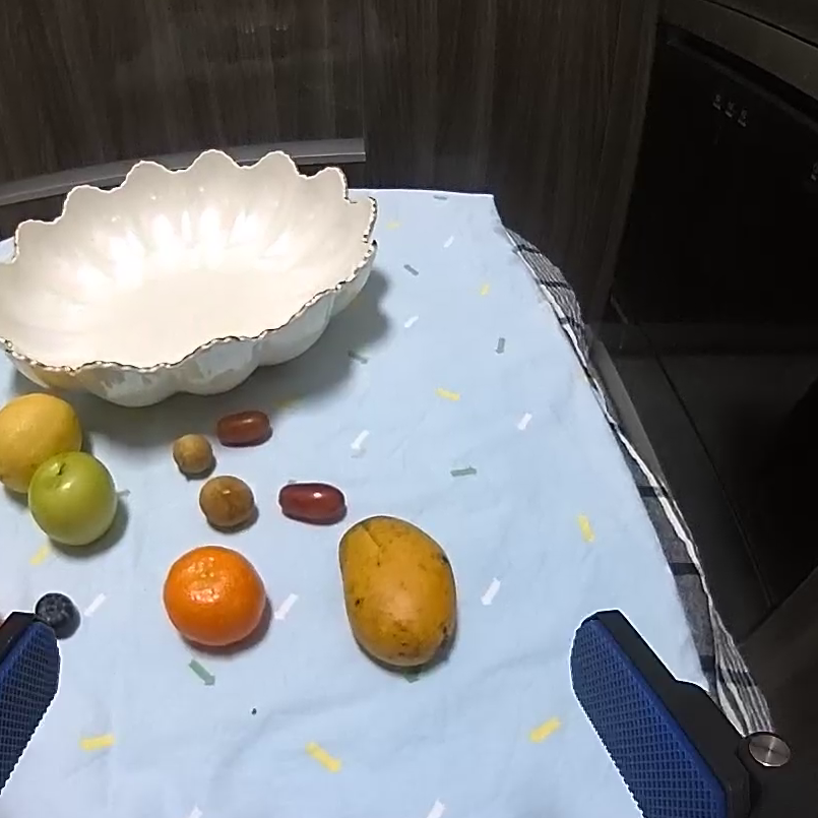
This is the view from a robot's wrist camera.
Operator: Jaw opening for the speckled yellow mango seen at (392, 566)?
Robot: 4.7 centimeters.
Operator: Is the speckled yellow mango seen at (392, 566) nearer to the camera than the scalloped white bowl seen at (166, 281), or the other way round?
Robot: The speckled yellow mango.
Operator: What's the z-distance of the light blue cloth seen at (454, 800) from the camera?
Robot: 21.5 centimeters.
